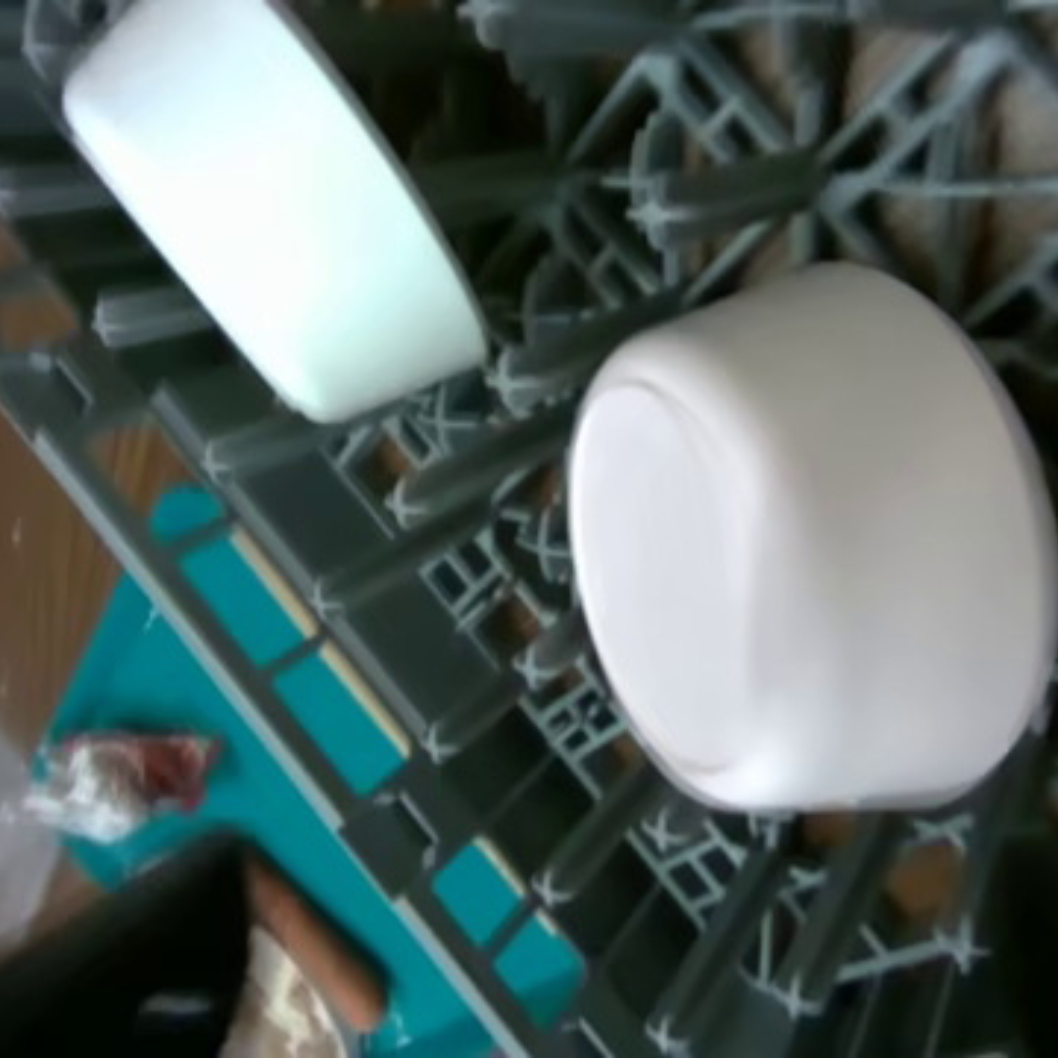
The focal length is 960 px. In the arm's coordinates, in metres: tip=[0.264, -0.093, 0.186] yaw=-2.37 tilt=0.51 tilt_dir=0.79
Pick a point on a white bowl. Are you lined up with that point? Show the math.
White bowl: at (818, 559)
Where the gripper would land: (877, 534)
Offset right in the picture ≈ -0.008 m
Offset up in the picture ≈ -0.004 m
Picture right, in the arm's axes = (cos(yaw), sin(yaw)) = (cos(-2.37), sin(-2.37)) = (-0.717, -0.697)
Picture up, in the arm's axes = (-sin(yaw), cos(yaw)) = (0.697, -0.717)
Move = offset right × picture right + offset up × picture up = -0.008 × (-0.717, -0.697) + (-0.004) × (0.697, -0.717) = (0.003, 0.008) m
New position = tip + move = (0.264, -0.093) + (0.003, 0.008) = (0.267, -0.085) m
Length of the move = √(0.003² + 0.008²) = 0.009 m
Lined up (within 0.02 m)? 0.009 < 0.02, so yes
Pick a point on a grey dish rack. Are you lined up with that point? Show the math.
Grey dish rack: at (771, 133)
Where the gripper would land: (877, 534)
Offset right in the picture ≈ -0.058 m
Offset up in the picture ≈ 0.059 m
Picture right, in the arm's axes = (cos(yaw), sin(yaw)) = (cos(-2.37), sin(-2.37)) = (-0.717, -0.697)
Picture up, in the arm's axes = (-sin(yaw), cos(yaw)) = (0.697, -0.717)
Move = offset right × picture right + offset up × picture up = -0.058 × (-0.717, -0.697) + 0.059 × (0.697, -0.717) = (0.083, -0.002) m
New position = tip + move = (0.264, -0.093) + (0.083, -0.002) = (0.347, -0.095) m
Length of the move = √(0.083² + (-0.002)²) = 0.083 m
Lined up (within 0.02 m)? 0.083 ≥ 0.02, so no
